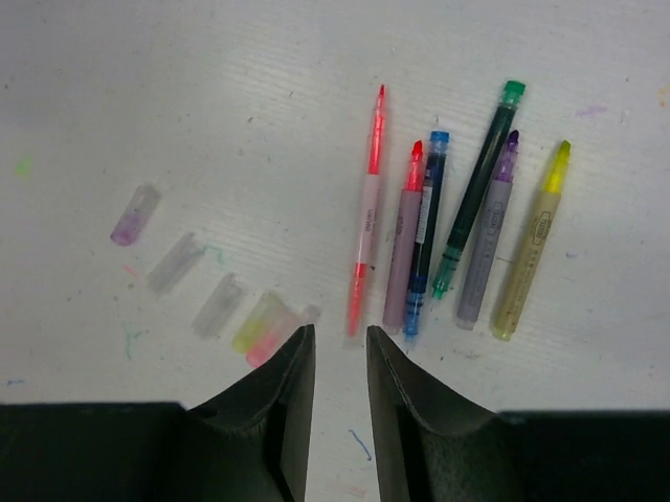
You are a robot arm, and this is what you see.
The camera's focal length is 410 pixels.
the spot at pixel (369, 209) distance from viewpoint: 218 mm
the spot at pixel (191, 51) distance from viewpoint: 227 mm
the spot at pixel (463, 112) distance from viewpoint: 208 mm
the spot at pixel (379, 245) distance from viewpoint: 230 mm
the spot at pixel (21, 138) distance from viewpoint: 258 mm
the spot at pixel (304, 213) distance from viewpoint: 234 mm
